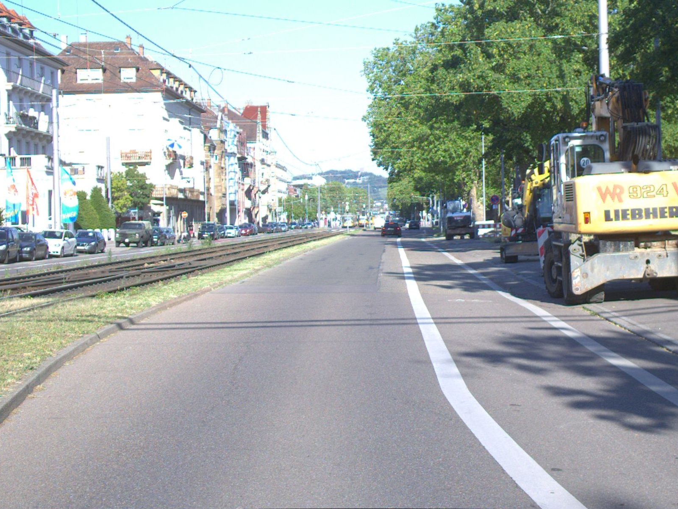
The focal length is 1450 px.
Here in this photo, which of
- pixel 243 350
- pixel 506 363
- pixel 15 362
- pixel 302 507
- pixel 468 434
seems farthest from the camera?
pixel 243 350

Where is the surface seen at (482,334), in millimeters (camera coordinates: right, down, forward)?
(2048, 1121, 20656)

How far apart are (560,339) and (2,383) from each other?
29.4ft

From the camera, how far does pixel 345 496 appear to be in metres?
8.36

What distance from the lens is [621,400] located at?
13121mm

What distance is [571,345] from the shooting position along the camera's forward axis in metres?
18.9

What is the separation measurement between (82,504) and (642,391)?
23.9 feet

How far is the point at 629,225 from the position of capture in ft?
83.1

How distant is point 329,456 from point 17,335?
9490mm

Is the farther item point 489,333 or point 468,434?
point 489,333

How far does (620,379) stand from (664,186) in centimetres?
1101

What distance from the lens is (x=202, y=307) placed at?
1046 inches

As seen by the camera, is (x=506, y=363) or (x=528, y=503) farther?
(x=506, y=363)

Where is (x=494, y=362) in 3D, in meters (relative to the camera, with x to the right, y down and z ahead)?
(1.78, 1.23, 16.55)

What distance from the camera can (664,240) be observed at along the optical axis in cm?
2578

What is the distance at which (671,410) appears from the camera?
1240 cm

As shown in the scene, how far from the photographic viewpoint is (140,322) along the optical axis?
22191mm

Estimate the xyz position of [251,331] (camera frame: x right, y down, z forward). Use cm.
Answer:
(-127, 111, 2111)

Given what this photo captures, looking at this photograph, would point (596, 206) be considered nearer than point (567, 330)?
No

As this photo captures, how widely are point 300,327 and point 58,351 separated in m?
5.97

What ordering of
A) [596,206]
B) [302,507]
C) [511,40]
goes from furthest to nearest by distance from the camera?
[511,40] > [596,206] > [302,507]

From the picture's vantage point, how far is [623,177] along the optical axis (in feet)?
83.5

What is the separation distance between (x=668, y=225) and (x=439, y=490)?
1753cm
